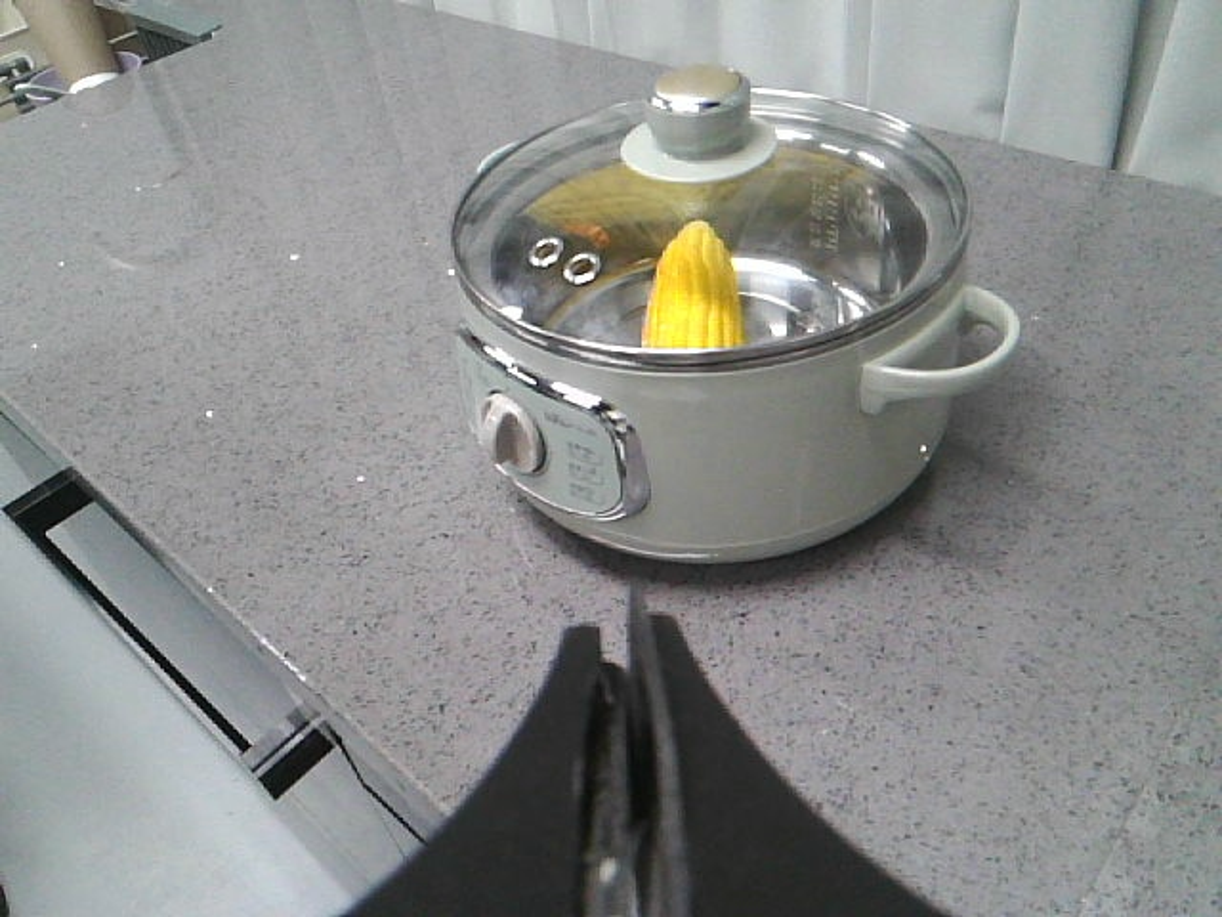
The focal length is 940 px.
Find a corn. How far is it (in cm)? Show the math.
Position in the image: (694, 310)
Edges: (653, 283), (736, 283)
Size in the image = 736 - 653 = 83 px
Actual size: about 4.2 cm
Distance = focal length * actual size / size in the image = 940 * 4.2 / 83 = 47.6 cm
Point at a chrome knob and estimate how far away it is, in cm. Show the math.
Position in the image: (510, 438)
Edges: (484, 401), (535, 470)
Size in the image = sqrt((535 - 484)^2 + (470 - 401)^2) = 86 px
Actual size: about 4.0 cm
Distance = focal length * actual size / size in the image = 940 * 4.0 / 86 = 43.7 cm
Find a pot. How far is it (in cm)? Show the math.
Position in the image: (753, 447)
Edges: (476, 433), (967, 203)
Size in the image = sqrt((967 - 476)^2 + (433 - 203)^2) = 542 px
Actual size: about 23.9 cm
Distance = focal length * actual size / size in the image = 940 * 23.9 / 542 = 41.5 cm
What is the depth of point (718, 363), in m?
0.357
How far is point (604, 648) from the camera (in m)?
0.104
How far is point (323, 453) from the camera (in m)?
0.551
